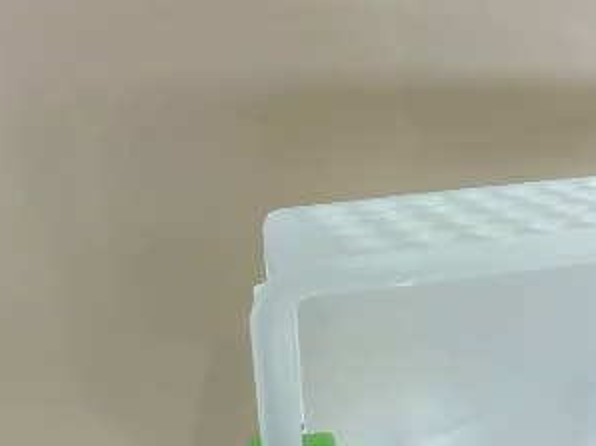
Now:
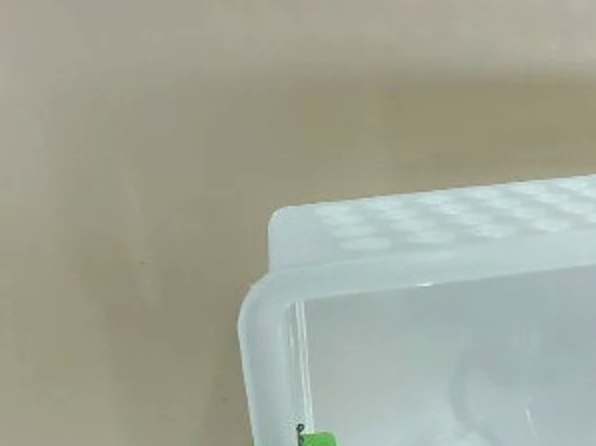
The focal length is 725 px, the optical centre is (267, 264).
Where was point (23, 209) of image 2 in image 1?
[449, 174]
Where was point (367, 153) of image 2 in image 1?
out of view
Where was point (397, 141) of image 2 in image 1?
out of view
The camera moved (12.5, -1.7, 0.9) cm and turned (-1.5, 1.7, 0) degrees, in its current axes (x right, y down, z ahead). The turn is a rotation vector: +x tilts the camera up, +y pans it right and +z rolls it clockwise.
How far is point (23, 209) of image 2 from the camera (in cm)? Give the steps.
Same point in image 1: (449, 174)
Lens distortion: too large to triangulate
Depth ≈ 21.3 cm
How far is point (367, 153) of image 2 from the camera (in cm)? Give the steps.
Same point in image 1: out of view, so can't triangulate
Depth ≈ 20.2 cm
